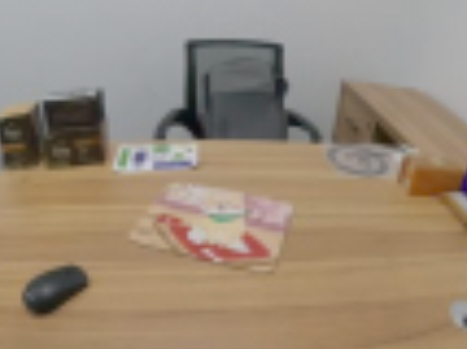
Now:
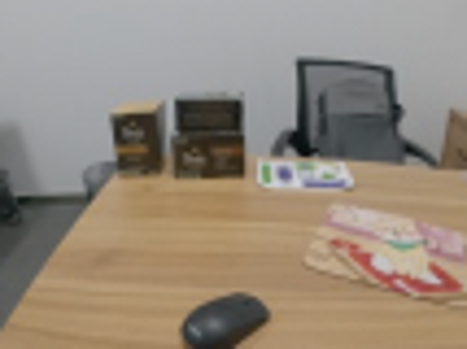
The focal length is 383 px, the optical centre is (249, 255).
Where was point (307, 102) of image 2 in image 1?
[195, 82]
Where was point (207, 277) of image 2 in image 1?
[52, 253]
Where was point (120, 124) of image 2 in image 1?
[2, 126]
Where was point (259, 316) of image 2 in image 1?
[80, 282]
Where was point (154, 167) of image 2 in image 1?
[33, 160]
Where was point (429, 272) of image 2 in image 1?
[241, 241]
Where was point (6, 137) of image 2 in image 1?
out of view
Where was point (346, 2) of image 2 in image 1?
out of view
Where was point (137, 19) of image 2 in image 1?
[46, 11]
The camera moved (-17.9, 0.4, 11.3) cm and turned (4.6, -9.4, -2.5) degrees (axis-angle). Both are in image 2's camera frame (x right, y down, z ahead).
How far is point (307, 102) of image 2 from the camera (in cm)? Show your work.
Same point in image 1: (195, 82)
Lens distortion: too large to triangulate
Depth by eye ~ 143.0 cm
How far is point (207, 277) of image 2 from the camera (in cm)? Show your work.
Same point in image 1: (52, 253)
Lens distortion: too large to triangulate
Depth by eye ~ 52.7 cm
